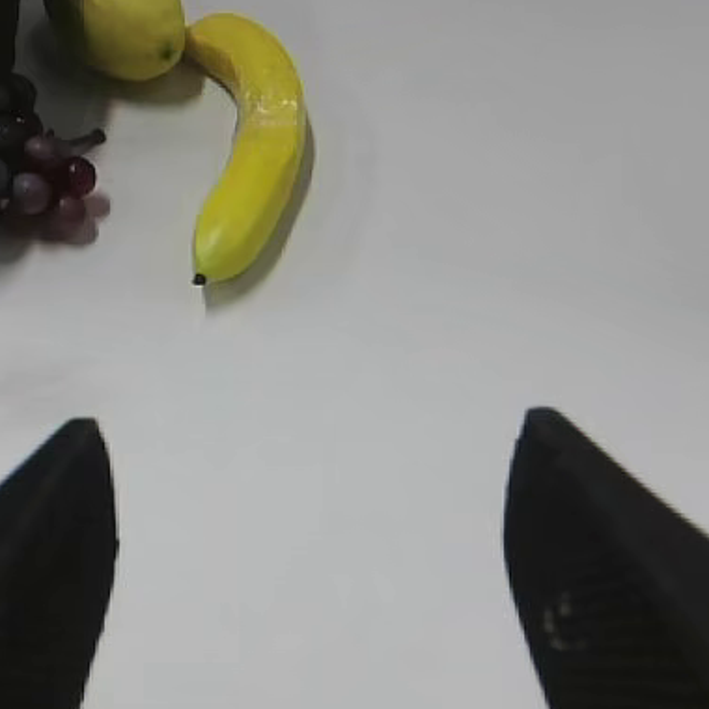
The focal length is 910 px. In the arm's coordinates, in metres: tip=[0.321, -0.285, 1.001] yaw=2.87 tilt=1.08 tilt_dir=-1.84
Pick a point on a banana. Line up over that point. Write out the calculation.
Banana: pixel (252, 148)
Where the gripper would land: below the picture
Gap right in the picture ≈ -0.023 m
Gap up in the picture ≈ 0.267 m
Picture right, in the arm's axes = (cos(yaw), sin(yaw)) = (cos(2.87), sin(2.87)) = (-0.963, 0.268)
Picture up, in the arm's axes = (-sin(yaw), cos(yaw)) = (-0.268, -0.963)
Move = gap right · picture right + gap up · picture up = -0.023 · (-0.963, 0.268) + 0.267 · (-0.268, -0.963) = (-0.049, -0.263) m
Target = tip + move = (0.321, -0.285) + (-0.049, -0.263) = (0.272, -0.548) m
Distance to move = √((-0.049)² + (-0.263)²) = 0.268 m
Lined up to begin with (within 0.02 m)? 0.268 ≥ 0.02, so no
